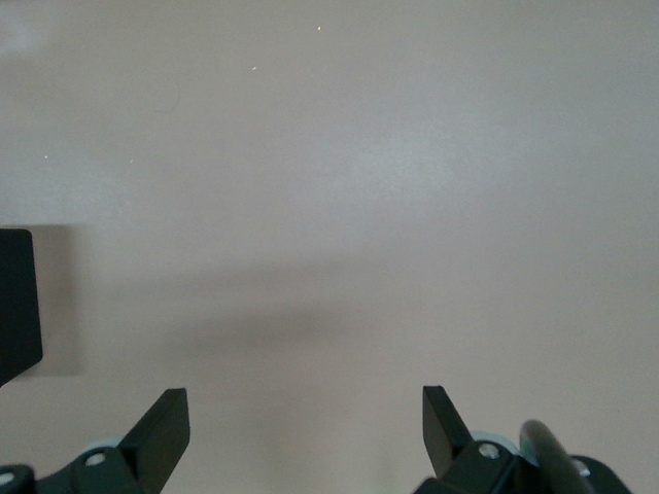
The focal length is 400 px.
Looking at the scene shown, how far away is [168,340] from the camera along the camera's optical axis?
0.654 meters

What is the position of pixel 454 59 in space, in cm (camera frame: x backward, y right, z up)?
(-58.7, 18.2, 28.1)

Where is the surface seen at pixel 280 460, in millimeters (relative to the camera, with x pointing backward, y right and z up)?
(-670, -87, -359)

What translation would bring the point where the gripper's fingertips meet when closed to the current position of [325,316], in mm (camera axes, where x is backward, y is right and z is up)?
(-475, 1, -49)

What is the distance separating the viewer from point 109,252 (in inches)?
25.24

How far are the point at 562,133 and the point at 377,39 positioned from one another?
311 mm

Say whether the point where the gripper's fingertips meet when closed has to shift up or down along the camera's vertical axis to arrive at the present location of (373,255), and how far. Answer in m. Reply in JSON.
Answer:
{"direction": "up", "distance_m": 0.049}

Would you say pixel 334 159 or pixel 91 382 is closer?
pixel 334 159

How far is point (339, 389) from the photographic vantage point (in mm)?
652

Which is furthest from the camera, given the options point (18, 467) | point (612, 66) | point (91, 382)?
point (91, 382)

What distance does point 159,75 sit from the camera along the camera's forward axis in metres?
0.607

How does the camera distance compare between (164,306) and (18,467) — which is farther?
(164,306)

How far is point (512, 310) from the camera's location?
62.5 centimetres

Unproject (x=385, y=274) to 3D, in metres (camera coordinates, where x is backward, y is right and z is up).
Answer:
(-0.627, 0.084, -0.040)

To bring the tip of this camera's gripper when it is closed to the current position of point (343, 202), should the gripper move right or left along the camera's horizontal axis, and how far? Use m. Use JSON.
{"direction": "right", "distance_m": 0.028}

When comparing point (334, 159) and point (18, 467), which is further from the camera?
point (334, 159)

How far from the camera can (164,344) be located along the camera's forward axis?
0.656 m

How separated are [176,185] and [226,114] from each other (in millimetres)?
135

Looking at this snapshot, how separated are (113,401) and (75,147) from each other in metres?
0.424

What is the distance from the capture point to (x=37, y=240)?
0.642 metres

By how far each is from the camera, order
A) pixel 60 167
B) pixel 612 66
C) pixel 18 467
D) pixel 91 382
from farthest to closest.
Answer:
pixel 91 382
pixel 60 167
pixel 612 66
pixel 18 467

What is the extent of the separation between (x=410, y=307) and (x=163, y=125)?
0.480m

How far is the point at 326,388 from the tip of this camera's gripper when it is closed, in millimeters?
517

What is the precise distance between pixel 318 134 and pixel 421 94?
0.165 meters

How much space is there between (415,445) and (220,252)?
1.475ft

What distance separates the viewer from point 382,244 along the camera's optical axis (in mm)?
622

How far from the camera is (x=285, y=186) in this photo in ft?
2.029
